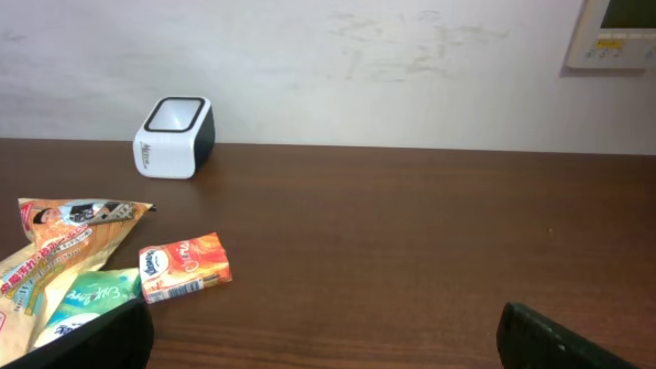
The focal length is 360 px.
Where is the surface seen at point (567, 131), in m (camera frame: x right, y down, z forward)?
(0.405, -0.089, 0.604)

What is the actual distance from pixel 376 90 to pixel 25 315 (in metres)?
0.51

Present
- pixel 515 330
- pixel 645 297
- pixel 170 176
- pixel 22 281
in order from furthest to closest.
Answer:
pixel 170 176, pixel 645 297, pixel 22 281, pixel 515 330

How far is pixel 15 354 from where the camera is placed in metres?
0.24

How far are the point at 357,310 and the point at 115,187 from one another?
38.8 centimetres

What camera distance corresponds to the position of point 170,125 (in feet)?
1.69

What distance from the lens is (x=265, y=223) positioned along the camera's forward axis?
42.5 cm

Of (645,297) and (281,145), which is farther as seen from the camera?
(281,145)

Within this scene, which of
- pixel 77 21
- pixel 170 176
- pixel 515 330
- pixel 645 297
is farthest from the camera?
pixel 77 21

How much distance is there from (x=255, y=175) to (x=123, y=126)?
0.974ft

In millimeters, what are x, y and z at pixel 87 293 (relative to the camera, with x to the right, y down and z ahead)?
(-194, 88, 283)

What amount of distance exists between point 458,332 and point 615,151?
0.54m

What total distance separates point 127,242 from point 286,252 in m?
0.18

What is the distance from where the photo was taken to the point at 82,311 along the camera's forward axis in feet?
0.88

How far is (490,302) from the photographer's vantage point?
0.32 meters

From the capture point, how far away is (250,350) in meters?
0.28

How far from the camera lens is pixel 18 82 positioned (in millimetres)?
606

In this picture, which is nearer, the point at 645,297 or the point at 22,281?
the point at 22,281

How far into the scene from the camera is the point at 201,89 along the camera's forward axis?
598 mm

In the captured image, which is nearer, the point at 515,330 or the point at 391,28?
the point at 515,330

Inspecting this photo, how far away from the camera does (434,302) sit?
1.054 ft

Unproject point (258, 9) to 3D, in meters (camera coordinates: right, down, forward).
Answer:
(-0.105, -0.262, 0.534)

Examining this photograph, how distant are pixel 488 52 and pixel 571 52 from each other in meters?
0.12
